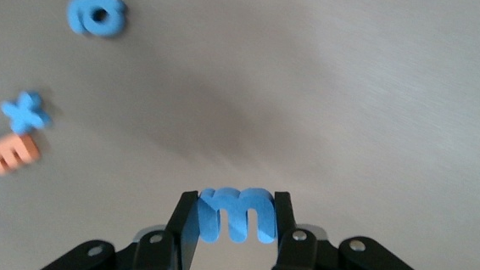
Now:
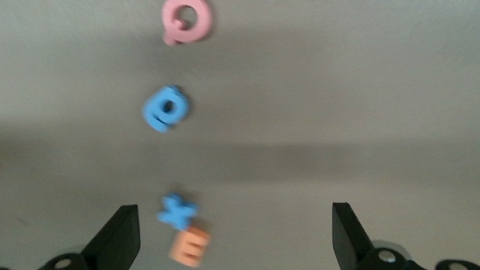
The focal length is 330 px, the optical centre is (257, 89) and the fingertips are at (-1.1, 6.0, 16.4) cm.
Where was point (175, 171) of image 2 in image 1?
[56, 76]
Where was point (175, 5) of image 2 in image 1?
out of view
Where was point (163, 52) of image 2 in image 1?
out of view
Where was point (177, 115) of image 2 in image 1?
[102, 29]
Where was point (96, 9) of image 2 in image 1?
out of view
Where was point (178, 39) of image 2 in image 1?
out of view
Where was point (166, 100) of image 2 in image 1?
[102, 8]
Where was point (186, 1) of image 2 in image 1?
out of view
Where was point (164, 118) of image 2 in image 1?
[86, 22]
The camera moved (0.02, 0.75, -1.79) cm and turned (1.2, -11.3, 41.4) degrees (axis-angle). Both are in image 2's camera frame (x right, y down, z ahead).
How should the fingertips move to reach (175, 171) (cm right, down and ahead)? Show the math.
In image 1: (56, 76)
Lens distortion: small, but the parallax is too slight for a reliable depth
Estimated depth ~ 25.7 cm
Right of the camera = (x - centre x) * depth / focal length = (175 - 257) * 25.7 / 330 = -6.4 cm
Down from the camera = (y - centre y) * depth / focal length = (171 - 89) * 25.7 / 330 = 6.4 cm
Offset = (right, down, depth) - fingertips = (-6.4, 6.4, 25.7) - (-1.1, 6.0, 16.4) = (-5.3, 0.4, 9.3) cm
Between the fingers? no
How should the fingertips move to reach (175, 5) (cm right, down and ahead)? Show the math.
In image 1: out of view, so can't triangulate
Estimated depth ~ 22.0 cm
Right of the camera = (x - centre x) * depth / focal length = (175 - 257) * 22.0 / 330 = -5.5 cm
Down from the camera = (y - centre y) * depth / focal length = (5 - 89) * 22.0 / 330 = -5.6 cm
Offset = (right, down, depth) - fingertips = (-5.5, -5.6, 22.0) - (-1.1, 6.0, 16.4) = (-4.4, -11.6, 5.6) cm
Between the fingers? no
